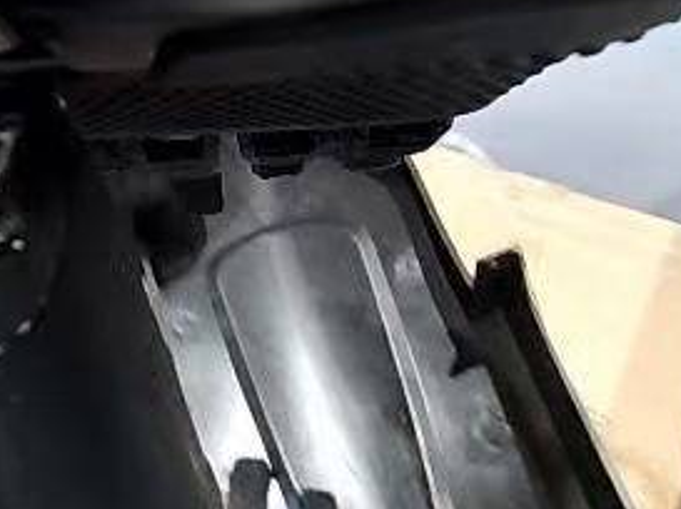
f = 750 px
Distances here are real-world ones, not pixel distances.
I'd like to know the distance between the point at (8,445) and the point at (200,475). Best guess: 25 millimeters.
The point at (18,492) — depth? I'd say 61 millimeters.
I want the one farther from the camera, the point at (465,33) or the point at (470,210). Looks like the point at (470,210).
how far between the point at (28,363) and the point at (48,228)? The distance is about 11 millimeters.
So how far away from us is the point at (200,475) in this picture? 79 millimeters or so.
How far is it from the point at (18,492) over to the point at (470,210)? About 307 millimeters.
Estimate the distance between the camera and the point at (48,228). Around 59 millimeters.
